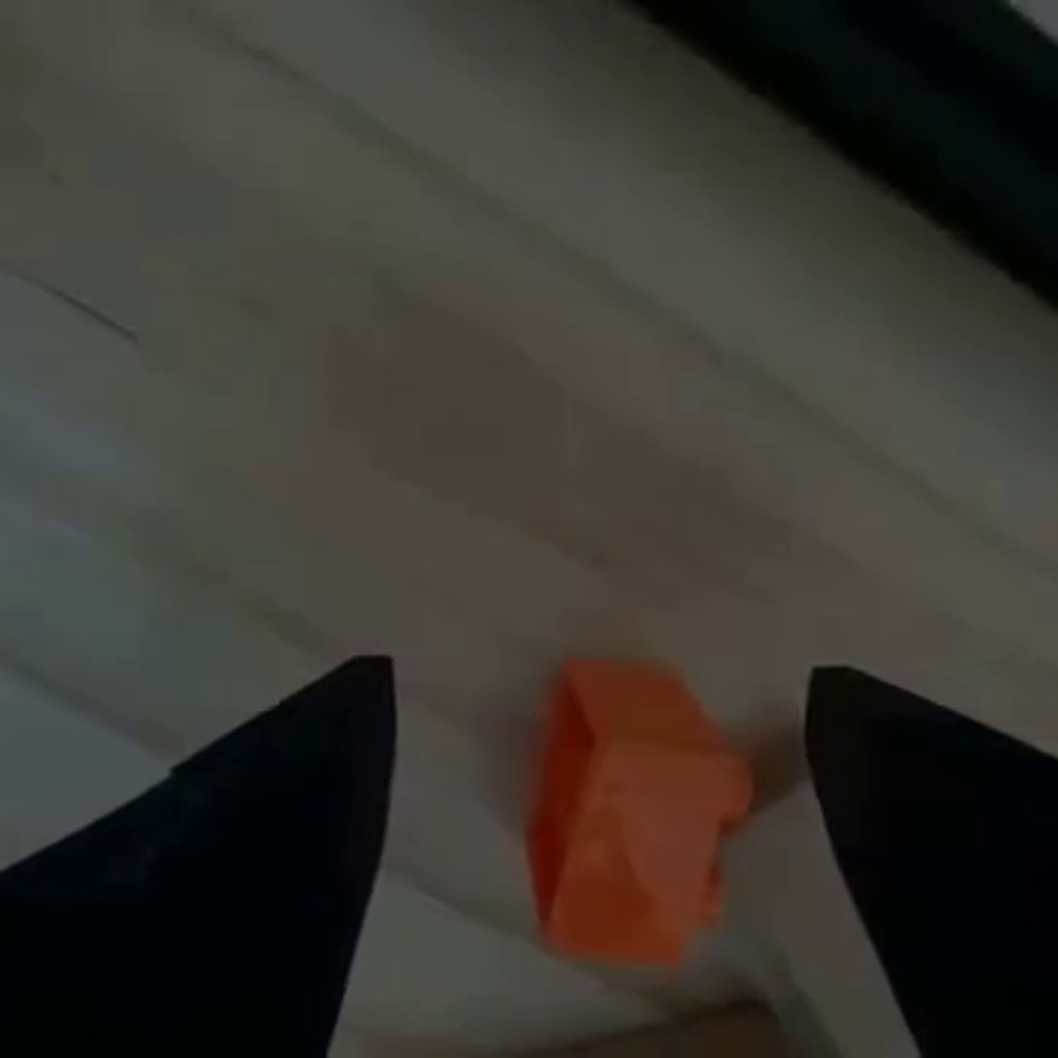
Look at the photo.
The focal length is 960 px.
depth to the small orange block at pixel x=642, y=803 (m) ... 0.13
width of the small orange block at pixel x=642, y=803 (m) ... 0.03
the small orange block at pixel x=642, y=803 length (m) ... 0.04
